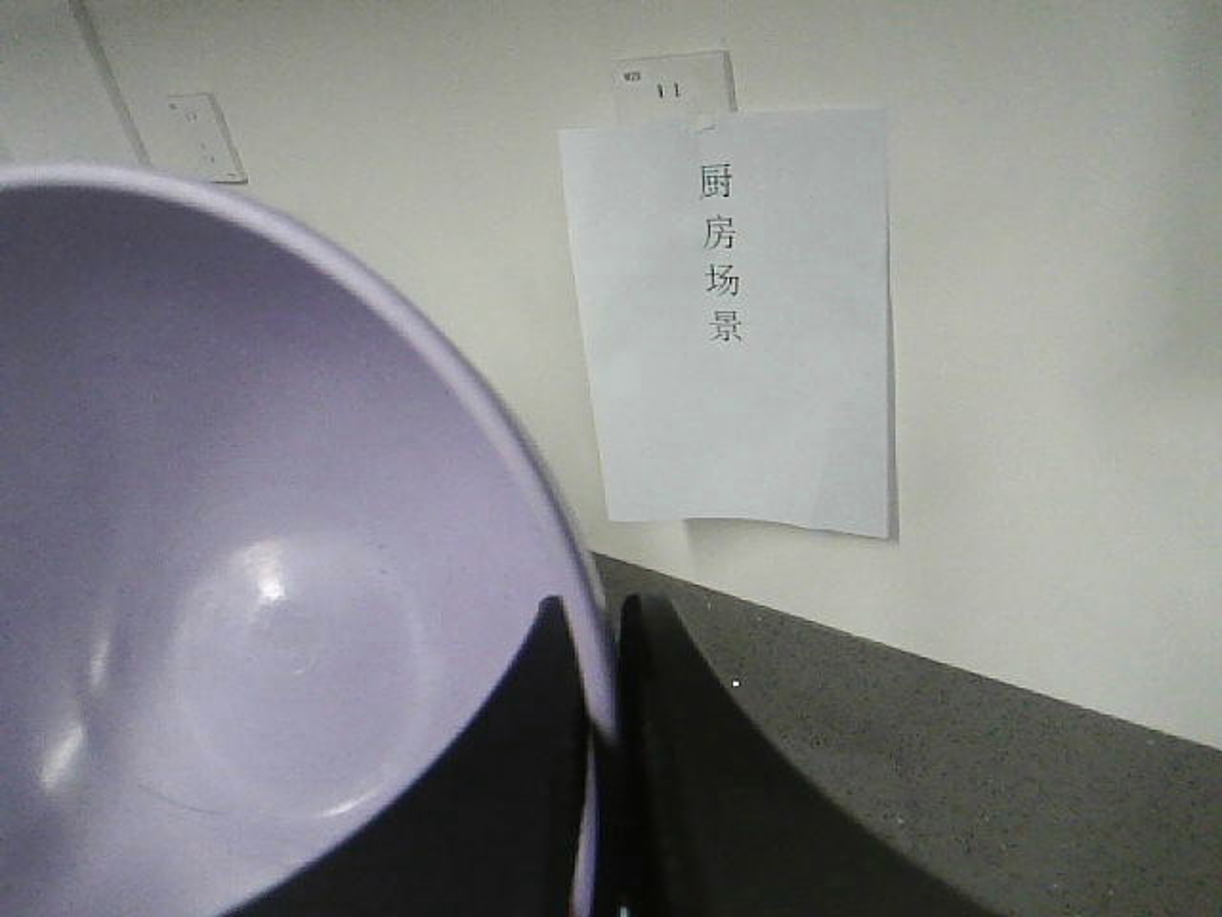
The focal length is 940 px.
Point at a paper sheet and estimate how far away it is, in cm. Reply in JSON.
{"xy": [728, 239], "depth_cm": 62.6}
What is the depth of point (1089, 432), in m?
0.560
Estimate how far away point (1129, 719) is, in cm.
62.8
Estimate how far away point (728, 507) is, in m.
0.730
